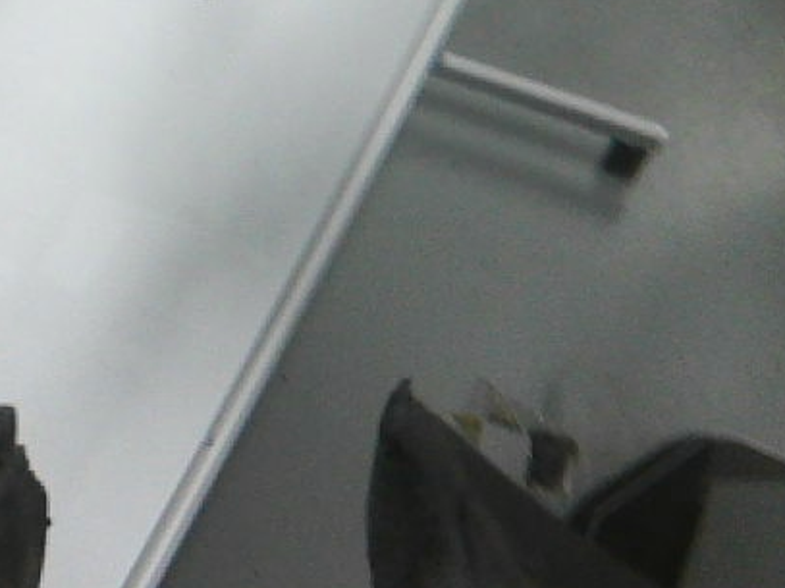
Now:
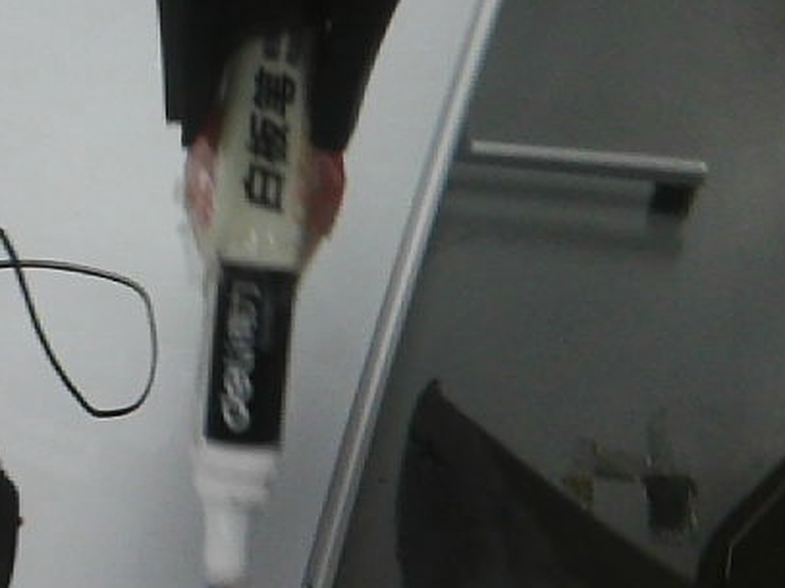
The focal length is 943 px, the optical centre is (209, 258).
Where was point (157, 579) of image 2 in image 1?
[57, 399]
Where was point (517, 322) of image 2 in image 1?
[448, 250]
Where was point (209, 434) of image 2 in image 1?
moved
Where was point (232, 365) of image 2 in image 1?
moved
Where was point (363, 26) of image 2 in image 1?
moved
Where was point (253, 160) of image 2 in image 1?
moved
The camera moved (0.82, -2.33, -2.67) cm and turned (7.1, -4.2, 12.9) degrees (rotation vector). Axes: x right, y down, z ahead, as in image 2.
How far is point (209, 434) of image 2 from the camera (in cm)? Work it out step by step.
Same point in image 1: it moved, so can't triangulate
Depth by eye ≈ 14.9 cm
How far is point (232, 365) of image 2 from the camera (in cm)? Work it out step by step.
Same point in image 1: it moved, so can't triangulate
Depth by eye ≈ 14.8 cm
